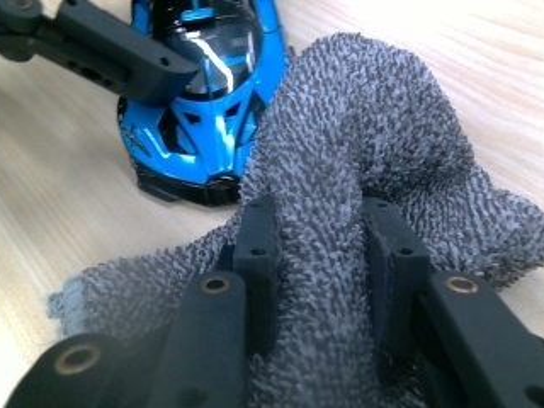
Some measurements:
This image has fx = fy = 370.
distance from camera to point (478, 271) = 79 millimetres
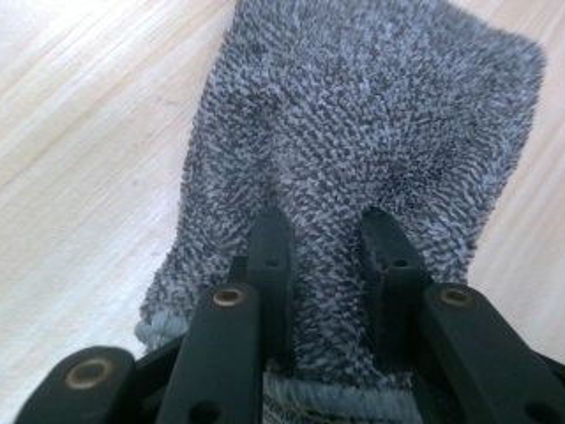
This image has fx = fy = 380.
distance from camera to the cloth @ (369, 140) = 101 millimetres
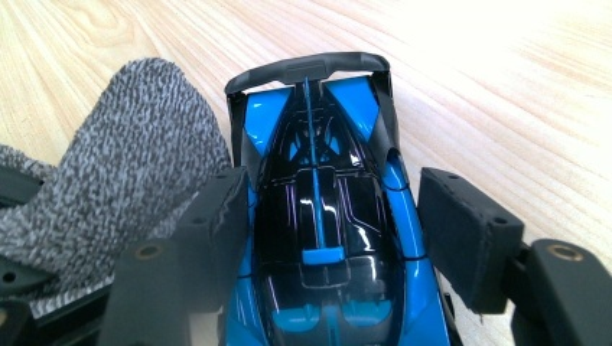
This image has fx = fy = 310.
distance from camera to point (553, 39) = 170 millimetres
